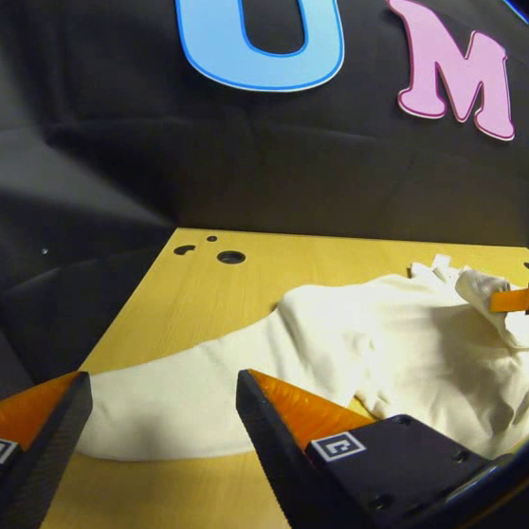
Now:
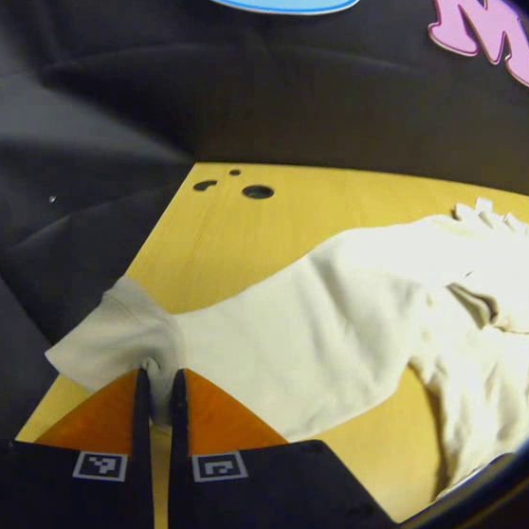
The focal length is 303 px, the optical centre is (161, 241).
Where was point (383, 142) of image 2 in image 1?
[348, 209]
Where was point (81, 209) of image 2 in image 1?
[70, 262]
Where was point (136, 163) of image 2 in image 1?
[124, 225]
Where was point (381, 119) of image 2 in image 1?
[347, 188]
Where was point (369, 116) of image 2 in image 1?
[336, 186]
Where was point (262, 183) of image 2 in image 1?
[235, 249]
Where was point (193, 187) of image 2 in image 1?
[174, 251]
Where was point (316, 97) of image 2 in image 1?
[288, 170]
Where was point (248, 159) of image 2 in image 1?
[225, 226]
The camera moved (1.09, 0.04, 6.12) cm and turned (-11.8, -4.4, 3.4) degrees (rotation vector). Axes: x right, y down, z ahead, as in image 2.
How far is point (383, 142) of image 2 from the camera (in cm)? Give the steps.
Same point in image 1: (348, 209)
Lens distortion: too large to triangulate
Depth ~ 42.2 cm
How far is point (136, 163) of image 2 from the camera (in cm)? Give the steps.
Same point in image 1: (124, 225)
Lens distortion: too large to triangulate
Depth ~ 58.1 cm
